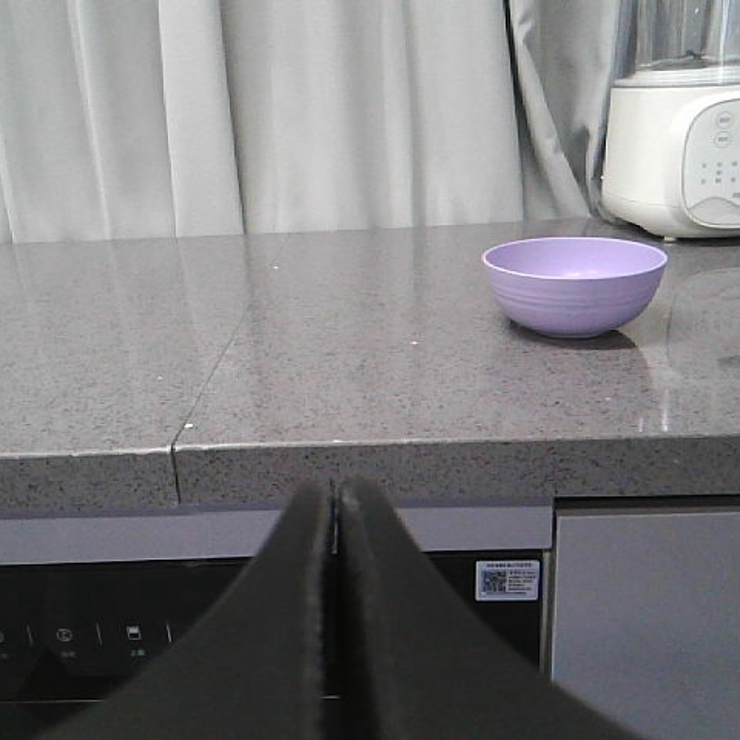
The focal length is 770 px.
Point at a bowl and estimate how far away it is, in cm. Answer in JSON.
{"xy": [563, 285], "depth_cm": 53.9}
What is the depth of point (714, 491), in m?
0.45
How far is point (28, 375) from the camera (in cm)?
58.6
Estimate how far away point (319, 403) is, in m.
0.51
